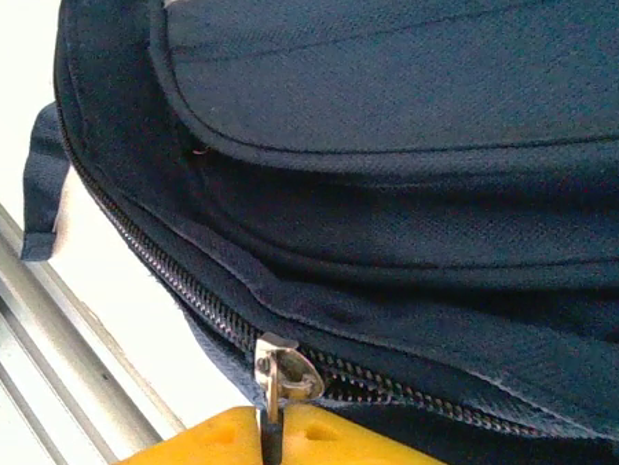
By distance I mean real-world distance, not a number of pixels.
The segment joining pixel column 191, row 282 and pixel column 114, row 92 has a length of 8.5 centimeters.
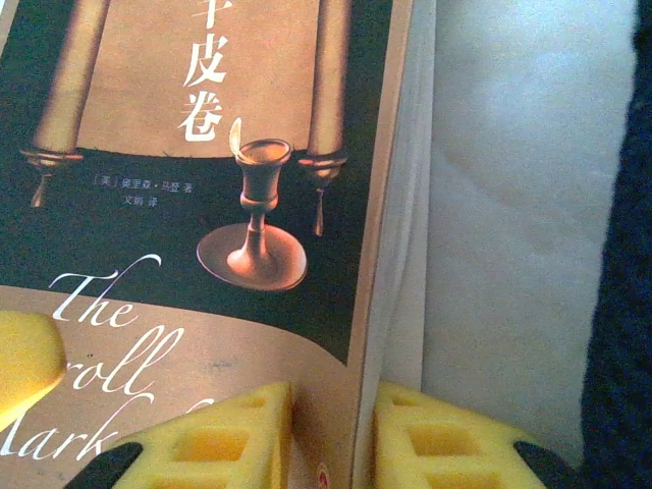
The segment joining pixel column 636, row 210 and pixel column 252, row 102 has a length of 8.8 centimeters.
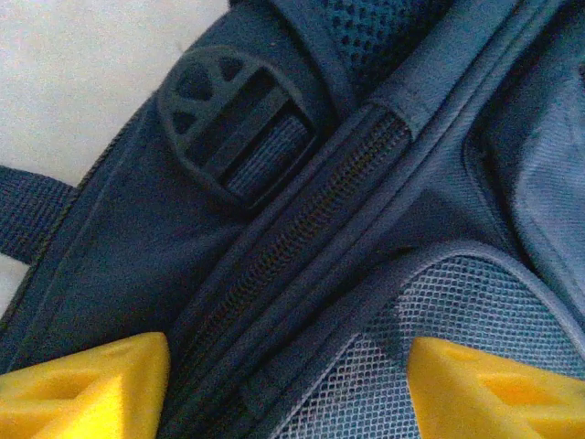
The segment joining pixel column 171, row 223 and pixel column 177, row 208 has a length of 0.4 centimeters.
